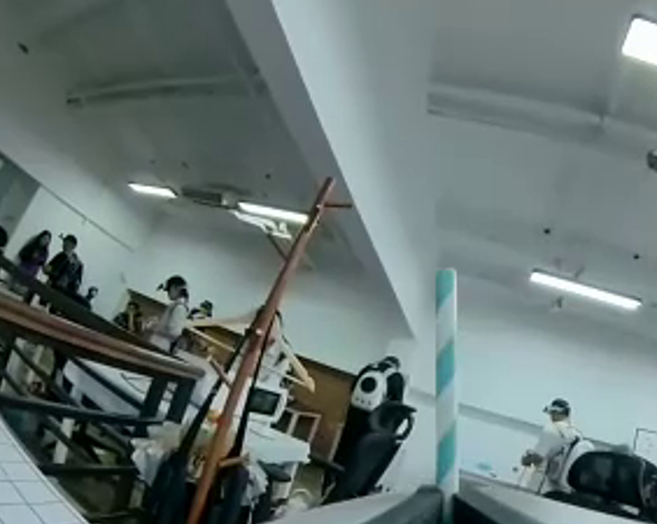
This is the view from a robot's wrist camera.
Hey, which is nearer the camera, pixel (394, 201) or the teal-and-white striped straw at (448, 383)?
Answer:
teal-and-white striped straw at (448, 383)
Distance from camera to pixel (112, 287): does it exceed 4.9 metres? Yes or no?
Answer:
Yes.
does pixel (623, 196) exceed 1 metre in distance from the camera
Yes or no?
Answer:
Yes.
